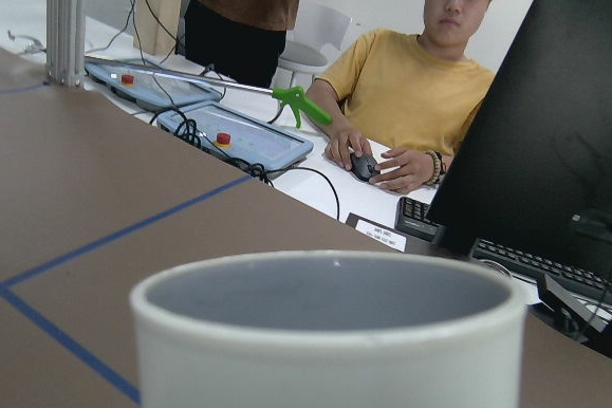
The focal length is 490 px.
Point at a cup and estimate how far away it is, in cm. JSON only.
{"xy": [303, 373], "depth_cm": 8.7}
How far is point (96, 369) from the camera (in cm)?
38.9
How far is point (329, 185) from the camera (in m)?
1.03
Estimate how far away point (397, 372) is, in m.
0.09
